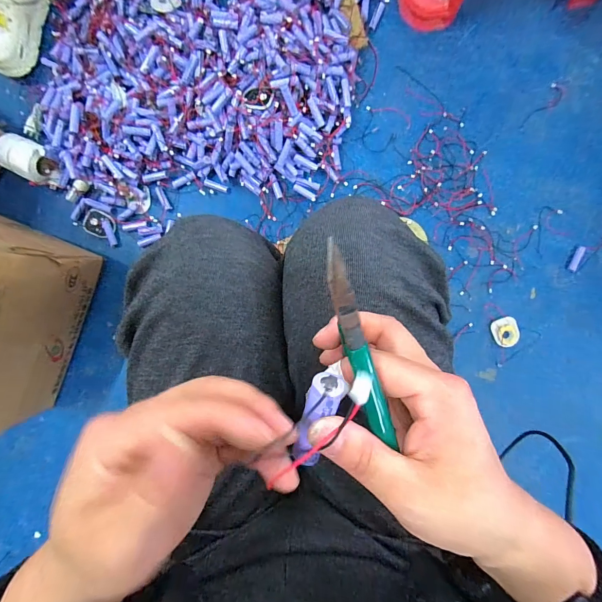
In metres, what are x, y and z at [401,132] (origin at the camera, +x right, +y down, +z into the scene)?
(0.203, -0.338, 0.681)

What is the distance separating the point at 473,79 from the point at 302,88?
347 millimetres

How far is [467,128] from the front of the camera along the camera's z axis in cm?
67.4

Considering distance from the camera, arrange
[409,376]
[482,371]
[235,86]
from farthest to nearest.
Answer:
1. [482,371]
2. [235,86]
3. [409,376]

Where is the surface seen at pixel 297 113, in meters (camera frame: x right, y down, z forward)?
(-0.005, -0.345, 0.625)

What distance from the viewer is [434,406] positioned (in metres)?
0.145

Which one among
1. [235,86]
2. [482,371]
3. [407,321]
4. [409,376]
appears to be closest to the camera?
[409,376]

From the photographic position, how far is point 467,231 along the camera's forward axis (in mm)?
679

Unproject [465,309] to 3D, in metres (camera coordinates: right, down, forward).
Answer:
(0.334, 0.018, 0.688)

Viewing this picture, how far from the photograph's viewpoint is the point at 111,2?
2.196ft

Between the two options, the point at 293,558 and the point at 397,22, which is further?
the point at 397,22

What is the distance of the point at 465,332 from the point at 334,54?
59.4cm

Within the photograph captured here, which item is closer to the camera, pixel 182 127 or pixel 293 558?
pixel 293 558

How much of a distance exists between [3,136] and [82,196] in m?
0.158

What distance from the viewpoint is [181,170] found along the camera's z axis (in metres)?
0.690

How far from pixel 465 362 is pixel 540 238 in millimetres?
289

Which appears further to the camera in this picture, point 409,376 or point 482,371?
point 482,371

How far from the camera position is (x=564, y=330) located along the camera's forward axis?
0.681m

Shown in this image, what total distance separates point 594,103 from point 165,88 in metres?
0.831

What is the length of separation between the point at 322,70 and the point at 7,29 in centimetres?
61.7

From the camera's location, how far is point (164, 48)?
63.4cm

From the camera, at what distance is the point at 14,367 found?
0.563 meters

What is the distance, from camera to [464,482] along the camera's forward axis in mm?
137
